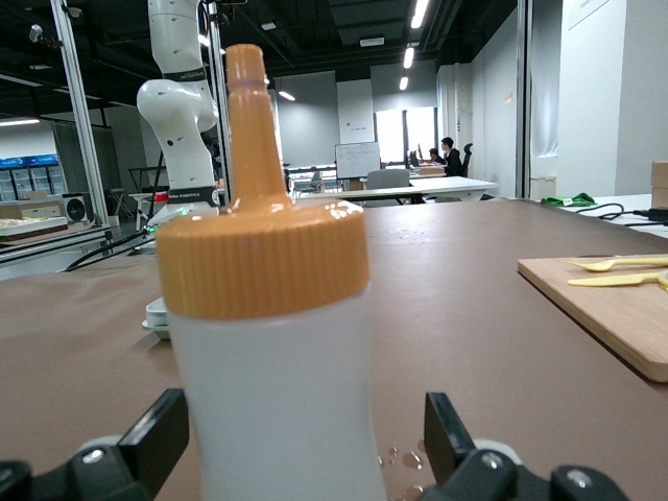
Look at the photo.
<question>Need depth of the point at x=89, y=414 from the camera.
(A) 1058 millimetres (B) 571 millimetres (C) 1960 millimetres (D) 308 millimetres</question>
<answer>(D) 308 millimetres</answer>
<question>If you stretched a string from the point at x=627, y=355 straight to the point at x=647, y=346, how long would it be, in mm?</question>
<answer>16 millimetres.</answer>
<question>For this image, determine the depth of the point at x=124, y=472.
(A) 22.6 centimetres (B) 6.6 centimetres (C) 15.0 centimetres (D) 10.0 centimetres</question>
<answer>(D) 10.0 centimetres</answer>
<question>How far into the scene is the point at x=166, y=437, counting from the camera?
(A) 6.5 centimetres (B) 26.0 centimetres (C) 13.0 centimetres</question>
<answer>(C) 13.0 centimetres</answer>
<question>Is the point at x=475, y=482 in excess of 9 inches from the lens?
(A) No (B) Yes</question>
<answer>(A) No</answer>
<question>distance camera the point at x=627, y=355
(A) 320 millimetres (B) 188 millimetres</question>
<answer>(A) 320 millimetres</answer>
